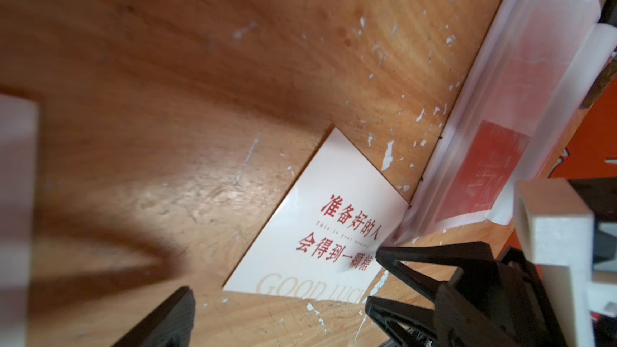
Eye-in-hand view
Report the distance the white card at pixel <308, 257> lies ahead of the fingertips along the gripper's heading. I need it in m.

0.045 m.

How much left-right adjustment before the fingers are lined up with the white card at pixel <308, 257>? I need it in m.

Left by 0.003 m.

